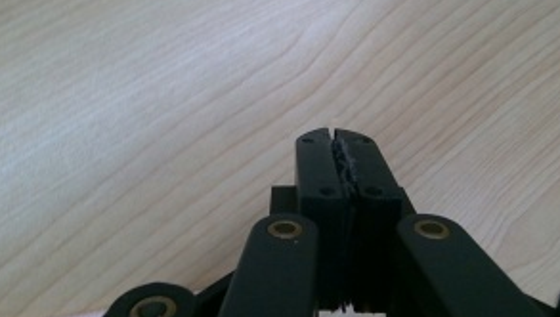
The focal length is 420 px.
Report the depth value at the point at (215, 178). (Unit: mm) Approximately 152 mm
Relative to the camera, is the point at (453, 199) farther off than the point at (29, 247)? Answer yes or no. Yes
How far away does the point at (392, 111) sit from the point where this was shot? (Unit: mm) Approximately 169 mm
distance camera the point at (387, 121)
(Unit: mm) Approximately 168 mm
i need the depth for the point at (293, 88)
(Unit: mm) Approximately 160 mm
distance camera the point at (520, 83)
(Unit: mm) Approximately 185 mm
What distance separates the point at (520, 83) from the point at (29, 247)? (Unit: mm) Approximately 207 mm
